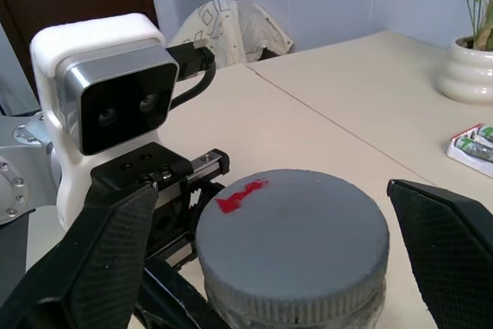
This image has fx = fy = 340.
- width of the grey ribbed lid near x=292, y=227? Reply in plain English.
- My estimate is 0.047 metres.
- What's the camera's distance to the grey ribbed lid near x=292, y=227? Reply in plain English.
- Roughly 0.085 metres.
